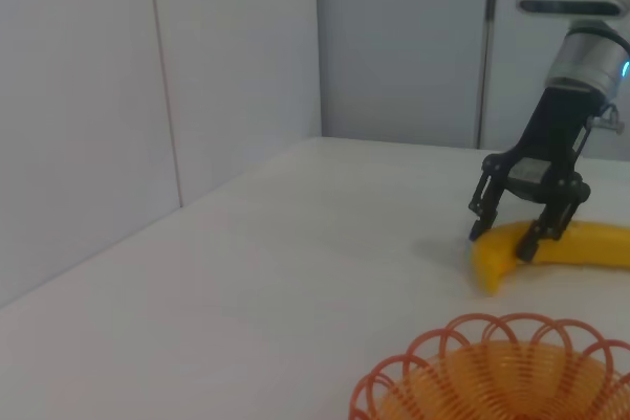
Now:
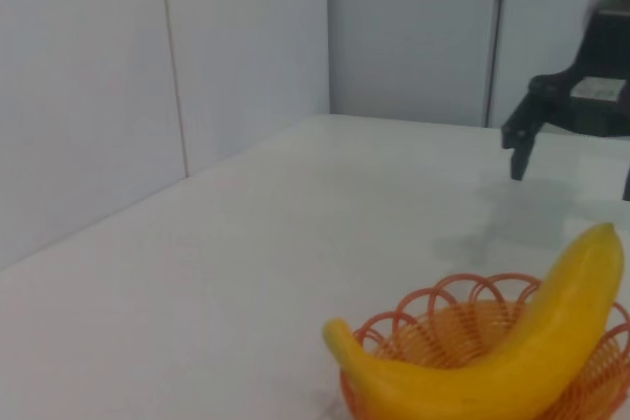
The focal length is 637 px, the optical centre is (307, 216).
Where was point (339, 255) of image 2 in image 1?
[340, 287]
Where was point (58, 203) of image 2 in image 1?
[49, 241]
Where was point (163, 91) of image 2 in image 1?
[154, 121]
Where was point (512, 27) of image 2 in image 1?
[502, 48]
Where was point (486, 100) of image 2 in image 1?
[478, 120]
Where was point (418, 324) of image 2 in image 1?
[430, 366]
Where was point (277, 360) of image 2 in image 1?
[283, 406]
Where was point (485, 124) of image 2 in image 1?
[477, 143]
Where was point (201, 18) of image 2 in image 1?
[192, 46]
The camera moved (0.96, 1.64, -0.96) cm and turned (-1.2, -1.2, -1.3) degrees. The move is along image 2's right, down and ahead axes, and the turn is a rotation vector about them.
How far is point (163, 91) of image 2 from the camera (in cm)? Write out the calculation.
In image 1: (154, 121)
Lens distortion: small
Without the rotation = (154, 121) rotated by (1.2, 1.2, 1.3) degrees = (170, 105)
Parallax in y = 105 − 91 = 14 px
Pixels from centre = 105 − 216 = -111 px
Depth = (focal length × move down − pixels from centre × move ahead) ÷ parallax = (637 × 1.64 − (-111) × (-0.96)) ÷ 14 = (1044.68 − 106.56) ÷ 14 = 938.12 ÷ 14 = 67.0 cm
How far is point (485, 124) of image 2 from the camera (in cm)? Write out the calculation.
In image 1: (477, 143)
Lens distortion: small
Without the rotation = (477, 143) rotated by (1.2, 1.2, 1.3) degrees = (494, 133)
Parallax in x = 494 − 485 = 9 px, too small to triangulate
Estimated depth ≈ 91.5 cm
